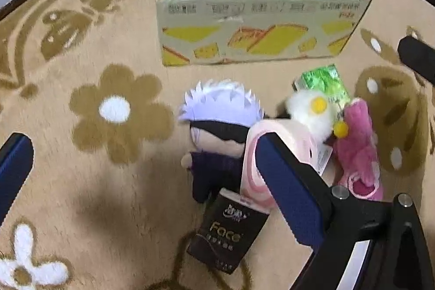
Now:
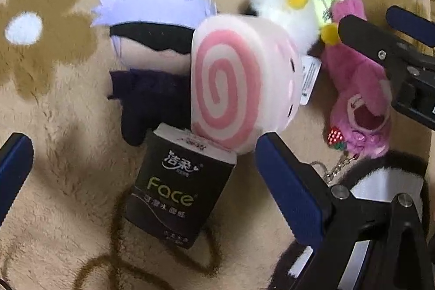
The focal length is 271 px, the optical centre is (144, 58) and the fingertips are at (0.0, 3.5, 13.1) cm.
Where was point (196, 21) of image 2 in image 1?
[250, 122]
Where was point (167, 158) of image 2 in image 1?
[227, 209]
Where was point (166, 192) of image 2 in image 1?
[222, 232]
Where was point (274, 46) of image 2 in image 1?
[300, 141]
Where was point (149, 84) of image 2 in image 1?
[216, 162]
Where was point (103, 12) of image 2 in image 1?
[187, 110]
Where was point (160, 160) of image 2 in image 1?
[221, 211]
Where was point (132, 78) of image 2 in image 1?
[204, 157]
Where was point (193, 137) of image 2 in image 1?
[243, 197]
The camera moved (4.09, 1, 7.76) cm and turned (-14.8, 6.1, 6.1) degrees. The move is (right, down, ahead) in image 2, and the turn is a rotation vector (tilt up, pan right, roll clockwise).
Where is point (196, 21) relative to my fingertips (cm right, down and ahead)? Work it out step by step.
Match in image 1: (250, 122)
Lens distortion: too large to triangulate
Depth by eye ≈ 16.0 cm
Right of the camera = (x - centre x) · depth / focal length = (196 - 144) · 16.0 / 271 = 3.1 cm
Down from the camera = (y - centre y) · depth / focal length = (21 - 58) · 16.0 / 271 = -2.2 cm
Offset = (right, down, depth) - fingertips = (3.1, -2.2, 16.0) - (0.0, 3.5, 13.1) = (3.1, -5.7, 2.9) cm
Between the fingers? no
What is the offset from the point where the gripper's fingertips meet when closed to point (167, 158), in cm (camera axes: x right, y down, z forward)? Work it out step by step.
Match in image 1: (227, 209)
Lens distortion: too large to triangulate
Depth by eye ≈ 12.9 cm
Right of the camera ≈ 1.1 cm
Down from the camera ≈ 5.0 cm
Offset = (right, down, depth) - fingertips = (1.1, 5.0, 12.9) - (0.0, 3.5, 13.1) = (1.1, 1.5, -0.2) cm
Between the fingers? maybe
